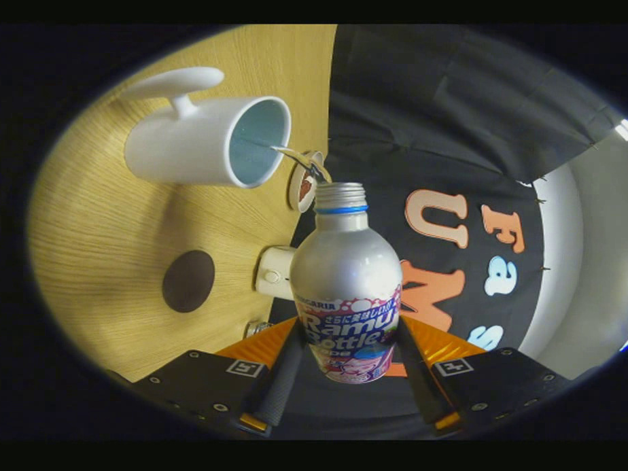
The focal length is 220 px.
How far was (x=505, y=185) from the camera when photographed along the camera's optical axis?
0.696 metres

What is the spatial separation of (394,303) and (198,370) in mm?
106

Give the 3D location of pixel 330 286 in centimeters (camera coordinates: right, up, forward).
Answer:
(0.7, -2.7, 10.1)

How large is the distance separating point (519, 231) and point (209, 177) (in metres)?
1.080

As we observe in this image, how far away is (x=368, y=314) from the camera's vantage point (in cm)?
10.3

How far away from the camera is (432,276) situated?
2.297 ft

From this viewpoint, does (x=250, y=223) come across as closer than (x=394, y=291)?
No

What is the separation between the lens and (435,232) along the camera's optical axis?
0.730 m

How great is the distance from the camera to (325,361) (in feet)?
0.413

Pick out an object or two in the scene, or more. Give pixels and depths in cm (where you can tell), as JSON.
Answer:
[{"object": "cup", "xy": [202, 147], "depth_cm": 10.0}, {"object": "table", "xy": [101, 226]}, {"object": "dark coaster", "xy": [189, 281], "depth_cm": 24.3}]

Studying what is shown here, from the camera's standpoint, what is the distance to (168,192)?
17.0cm

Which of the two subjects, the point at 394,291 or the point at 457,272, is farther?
the point at 457,272

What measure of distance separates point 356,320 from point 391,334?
35 mm

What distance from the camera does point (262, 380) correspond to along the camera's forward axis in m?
0.069

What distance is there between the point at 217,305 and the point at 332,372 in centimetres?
27.5

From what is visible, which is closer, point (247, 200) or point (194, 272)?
point (194, 272)

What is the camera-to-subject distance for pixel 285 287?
0.487 m

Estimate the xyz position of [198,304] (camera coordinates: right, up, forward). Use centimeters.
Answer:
(-16.8, -10.8, 27.1)
